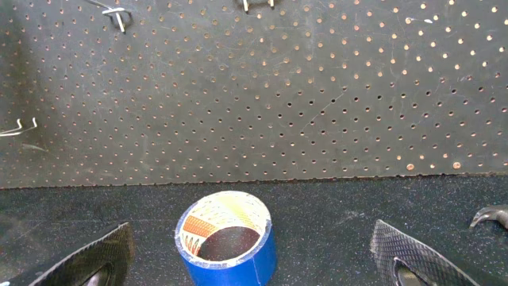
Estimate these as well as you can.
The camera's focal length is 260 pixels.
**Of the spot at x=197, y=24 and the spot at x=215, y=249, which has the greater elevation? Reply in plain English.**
The one that's higher is the spot at x=197, y=24.

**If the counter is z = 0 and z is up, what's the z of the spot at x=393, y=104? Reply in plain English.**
Relative to the counter, the height of the spot at x=393, y=104 is 9.6 cm.

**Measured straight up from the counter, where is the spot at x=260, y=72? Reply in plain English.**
Relative to the counter, the height of the spot at x=260, y=72 is 14.5 cm.

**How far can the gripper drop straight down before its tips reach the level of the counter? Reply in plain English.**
The tool tip's height over the counter is 15.2 cm.

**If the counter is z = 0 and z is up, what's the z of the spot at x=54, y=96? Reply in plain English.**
The spot at x=54, y=96 is 14.4 cm above the counter.

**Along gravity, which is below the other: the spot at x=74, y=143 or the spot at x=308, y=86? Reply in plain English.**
The one that's lower is the spot at x=74, y=143.

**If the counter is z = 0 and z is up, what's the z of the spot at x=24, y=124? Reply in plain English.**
The spot at x=24, y=124 is 10.9 cm above the counter.

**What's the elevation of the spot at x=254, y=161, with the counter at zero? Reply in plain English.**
The spot at x=254, y=161 is 3.1 cm above the counter.

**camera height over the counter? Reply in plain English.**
The camera is 22.9 cm above the counter.

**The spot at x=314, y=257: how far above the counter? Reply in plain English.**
The spot at x=314, y=257 is 0.0 cm above the counter.

